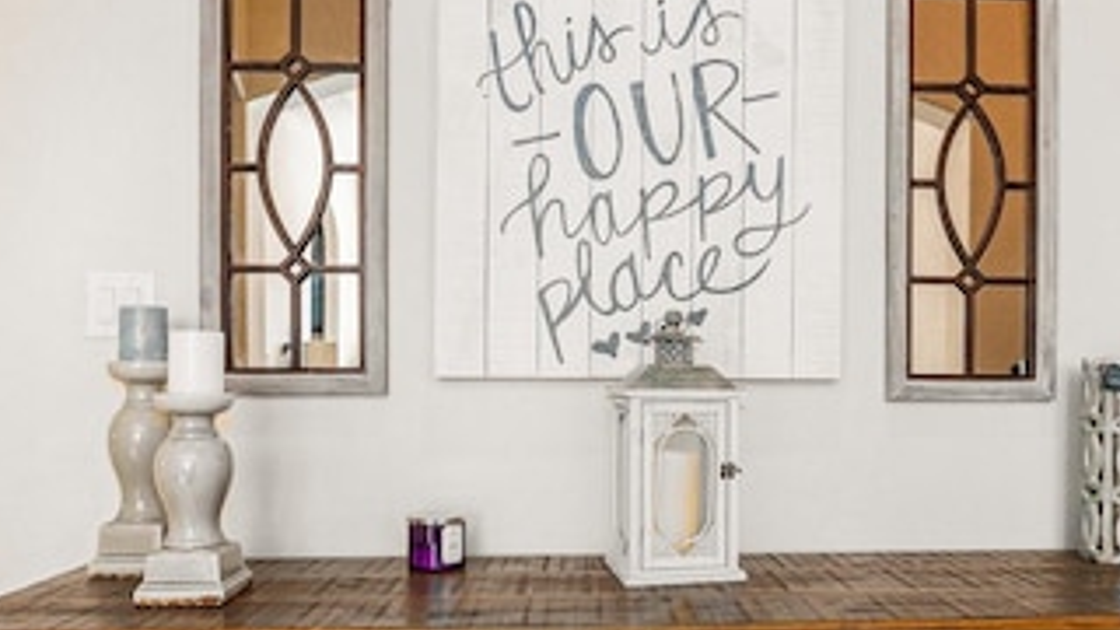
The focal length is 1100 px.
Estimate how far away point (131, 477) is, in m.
1.829
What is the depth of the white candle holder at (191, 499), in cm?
164.8
